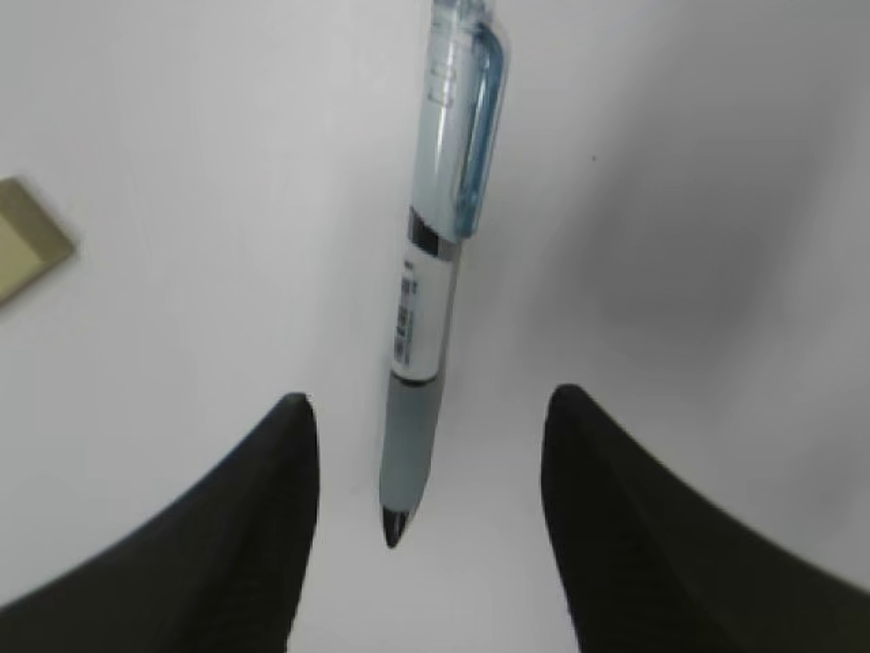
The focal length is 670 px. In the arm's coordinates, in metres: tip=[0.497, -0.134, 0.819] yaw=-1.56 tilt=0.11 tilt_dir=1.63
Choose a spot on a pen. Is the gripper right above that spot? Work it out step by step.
Pen: pixel (466, 60)
Spot straight below the gripper: (446, 338)
Error right in the picture ≈ 0.004 m
Error up in the picture ≈ 0.061 m
Picture right, in the arm's axes = (cos(yaw), sin(yaw)) = (cos(-1.56), sin(-1.56)) = (0.011, -1.000)
Picture up, in the arm's axes = (-sin(yaw), cos(yaw)) = (1.000, 0.011)
Move = error right * picture right + error up * picture up = 0.004 * (0.011, -1.000) + 0.061 * (1.000, 0.011) = (0.061, -0.003) m
Goal = tip + move = (0.497, -0.134) + (0.061, -0.003) = (0.558, -0.137) m
Distance to move = sqrt(0.061^2 + (-0.003)^2) = 0.061 m
Lined up (within 0.02 m)? 0.061 >= 0.02, so no
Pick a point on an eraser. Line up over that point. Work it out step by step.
Eraser: pixel (34, 244)
Spot straight below the gripper: (446, 338)
Error right in the picture ≈ -0.093 m
Error up in the picture ≈ 0.021 m
Picture right, in the arm's axes = (cos(yaw), sin(yaw)) = (cos(-1.56), sin(-1.56)) = (0.011, -1.000)
Picture up, in the arm's axes = (-sin(yaw), cos(yaw)) = (1.000, 0.011)
Move = error right * picture right + error up * picture up = -0.093 * (0.011, -1.000) + 0.021 * (1.000, 0.011) = (0.020, 0.093) m
Goal = tip + move = (0.497, -0.134) + (0.020, 0.093) = (0.517, -0.041) m
Distance to move = sqrt(0.020^2 + 0.093^2) = 0.095 m
Lined up before the move (within 0.02 m)? 0.095 >= 0.02, so no
